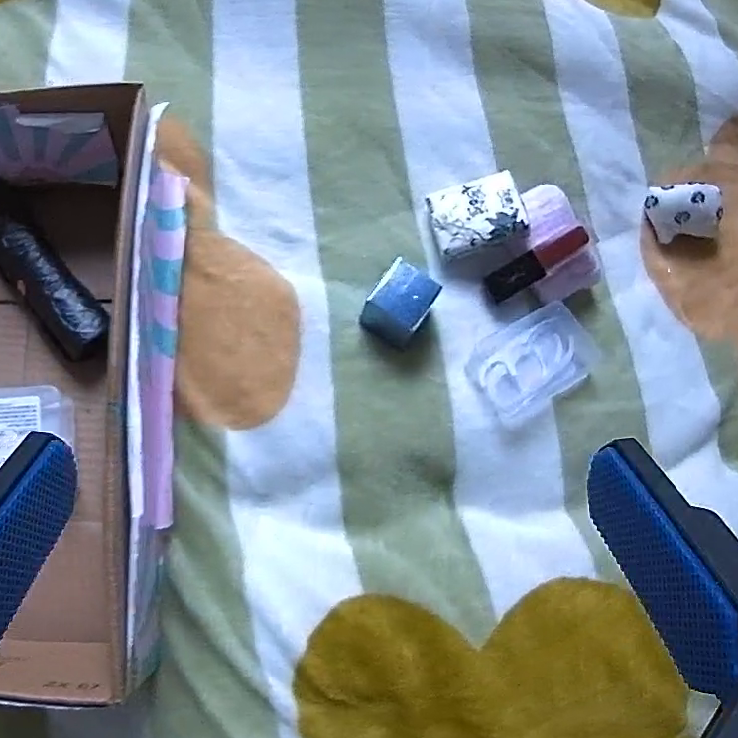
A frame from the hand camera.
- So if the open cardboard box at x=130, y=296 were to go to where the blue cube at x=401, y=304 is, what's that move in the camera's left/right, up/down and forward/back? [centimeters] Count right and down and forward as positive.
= [+14.5, +0.4, +8.7]
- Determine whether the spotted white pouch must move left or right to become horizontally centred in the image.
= left
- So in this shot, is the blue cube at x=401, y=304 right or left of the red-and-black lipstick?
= left
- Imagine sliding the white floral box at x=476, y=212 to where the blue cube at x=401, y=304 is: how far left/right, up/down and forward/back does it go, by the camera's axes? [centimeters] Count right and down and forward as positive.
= [-5.8, +6.4, -3.6]
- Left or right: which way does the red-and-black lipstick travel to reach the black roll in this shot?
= left
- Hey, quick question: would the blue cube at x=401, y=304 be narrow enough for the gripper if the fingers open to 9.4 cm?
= Yes
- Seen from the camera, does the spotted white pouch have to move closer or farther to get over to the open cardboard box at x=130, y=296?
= closer
